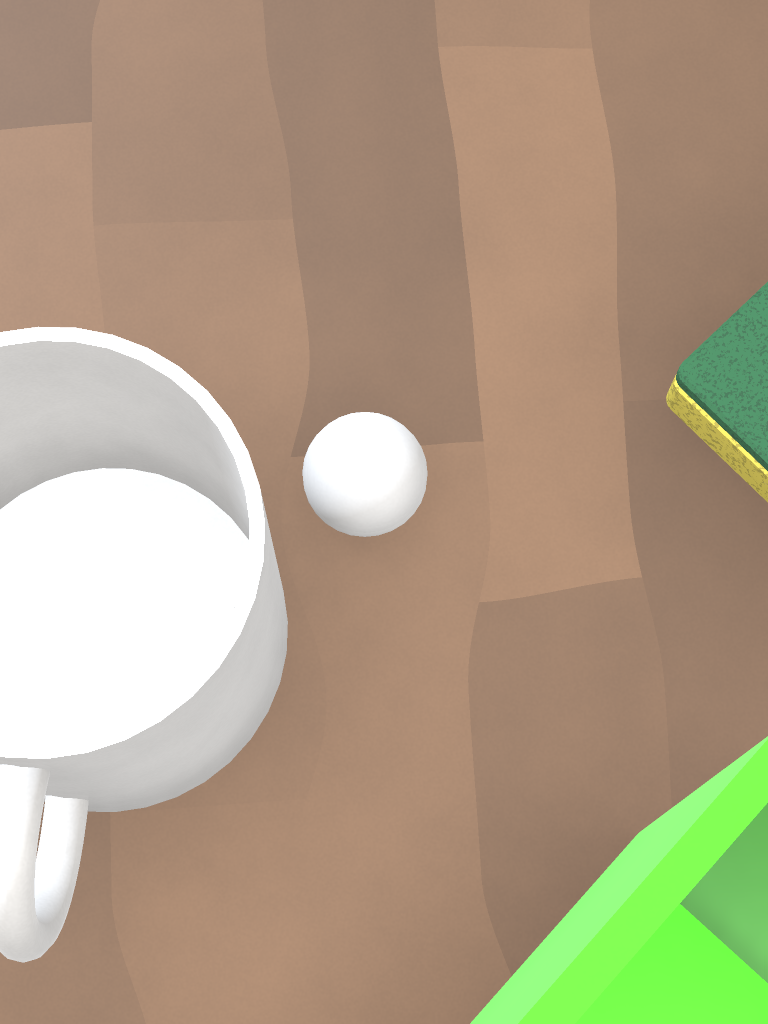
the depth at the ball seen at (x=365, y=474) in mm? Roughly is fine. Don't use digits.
Four hundred sixty-six millimetres

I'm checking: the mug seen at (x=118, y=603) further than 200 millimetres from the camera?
Yes

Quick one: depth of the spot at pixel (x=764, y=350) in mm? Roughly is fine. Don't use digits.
Four hundred seventy-nine millimetres

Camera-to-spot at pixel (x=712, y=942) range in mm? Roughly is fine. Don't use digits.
Four hundred sixty-six millimetres

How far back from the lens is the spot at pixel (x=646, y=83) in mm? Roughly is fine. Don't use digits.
Five hundred twenty-three millimetres

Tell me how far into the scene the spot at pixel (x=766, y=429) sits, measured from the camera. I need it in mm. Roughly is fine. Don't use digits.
Four hundred seventy-four millimetres

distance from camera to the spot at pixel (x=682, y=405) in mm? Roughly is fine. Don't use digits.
Four hundred ninety millimetres

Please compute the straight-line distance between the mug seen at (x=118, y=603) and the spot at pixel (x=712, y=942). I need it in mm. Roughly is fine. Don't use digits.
One hundred sixty-one millimetres

